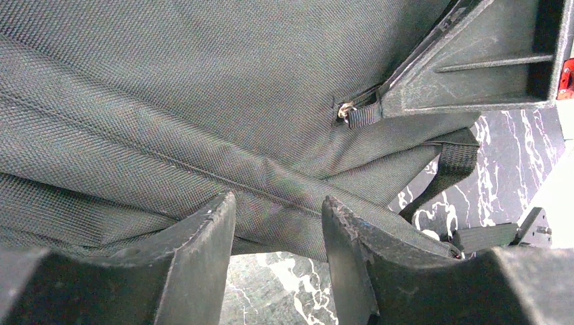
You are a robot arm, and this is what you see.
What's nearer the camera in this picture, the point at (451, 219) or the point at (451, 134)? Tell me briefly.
The point at (451, 134), by the look of it.
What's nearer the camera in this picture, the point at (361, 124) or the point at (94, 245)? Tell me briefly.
The point at (94, 245), by the look of it.
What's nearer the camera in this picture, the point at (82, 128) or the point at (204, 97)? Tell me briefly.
The point at (82, 128), by the look of it.
